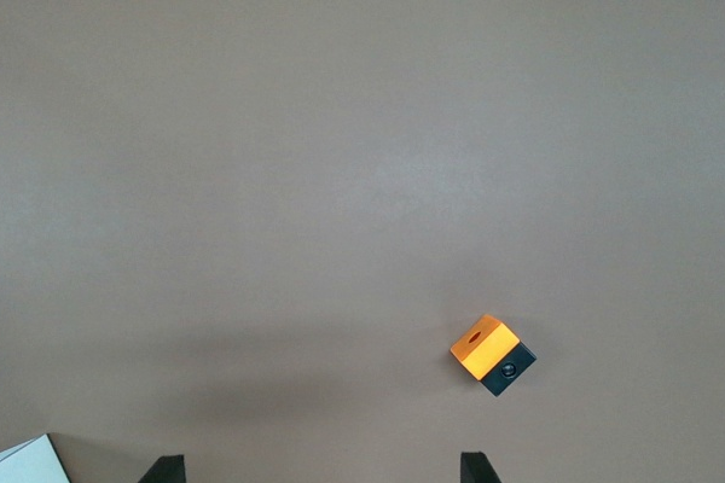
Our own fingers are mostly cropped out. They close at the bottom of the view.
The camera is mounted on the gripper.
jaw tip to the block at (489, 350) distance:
44.8 cm
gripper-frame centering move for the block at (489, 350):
18.1 cm to the right, 6.0 cm down
